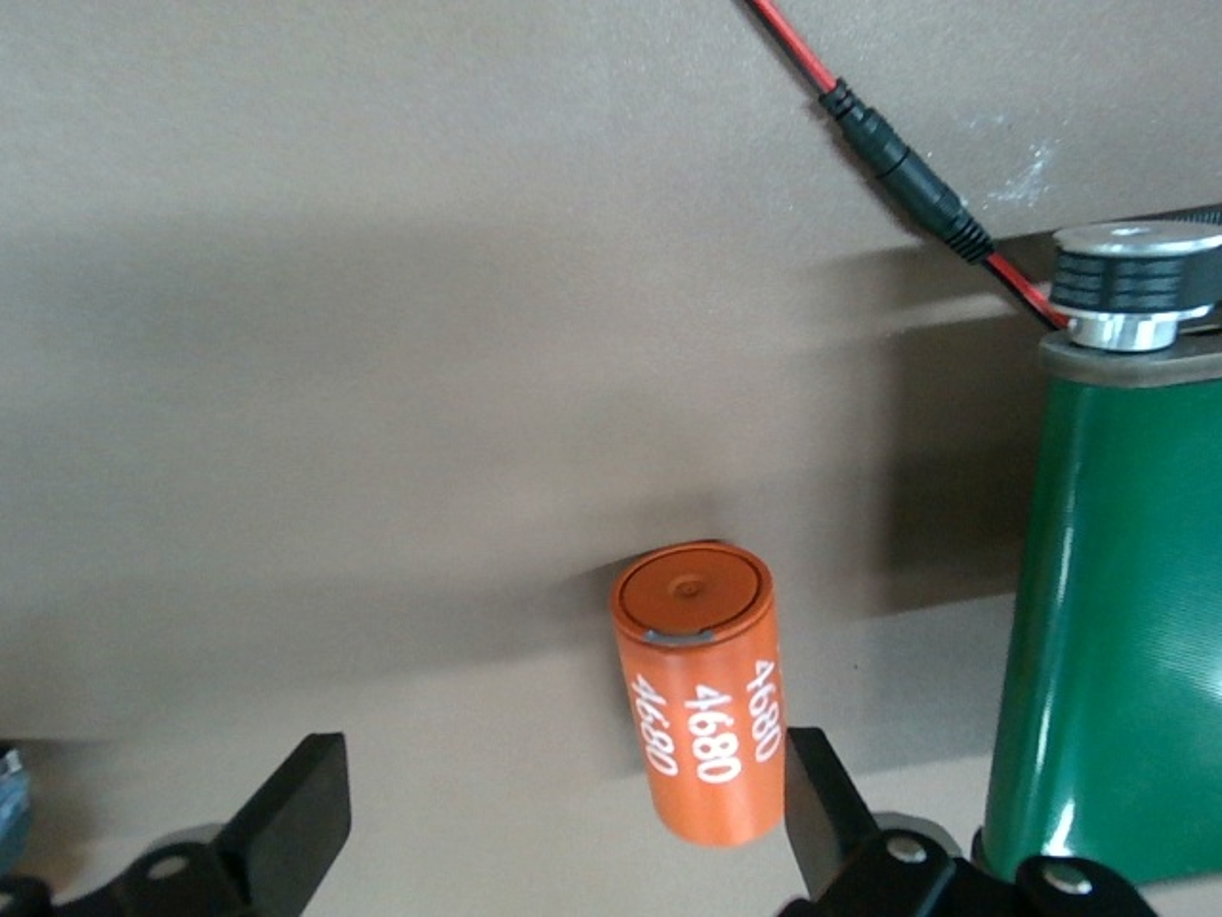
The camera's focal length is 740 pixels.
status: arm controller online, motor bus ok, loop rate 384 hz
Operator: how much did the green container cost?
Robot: i can't tell what it cost from a photo.
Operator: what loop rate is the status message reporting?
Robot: 384 hz
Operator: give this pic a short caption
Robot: open gripper over a tabletop of small items
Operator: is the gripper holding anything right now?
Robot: no, its jaws are wide open, though the right one looks to be right up against the orange cylinder.
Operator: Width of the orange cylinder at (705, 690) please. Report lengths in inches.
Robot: It's about 1.6 inches across.
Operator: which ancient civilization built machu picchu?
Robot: the inca built machu picchu in the 15th century.
